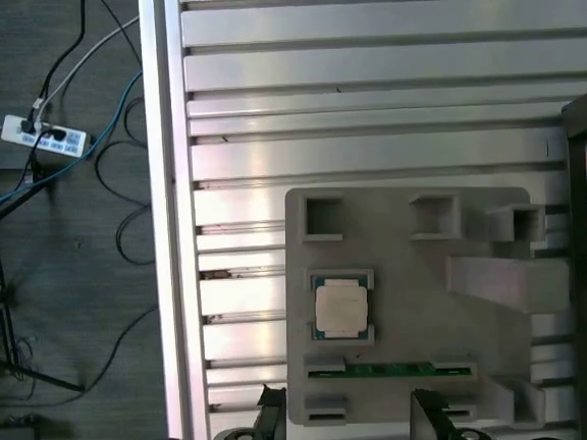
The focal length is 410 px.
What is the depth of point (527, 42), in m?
0.361
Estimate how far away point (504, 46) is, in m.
0.360
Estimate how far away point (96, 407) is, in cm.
118.0
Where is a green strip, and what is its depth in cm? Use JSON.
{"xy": [361, 371], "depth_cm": 34.0}
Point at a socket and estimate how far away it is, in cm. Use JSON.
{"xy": [71, 147], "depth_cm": 114.3}
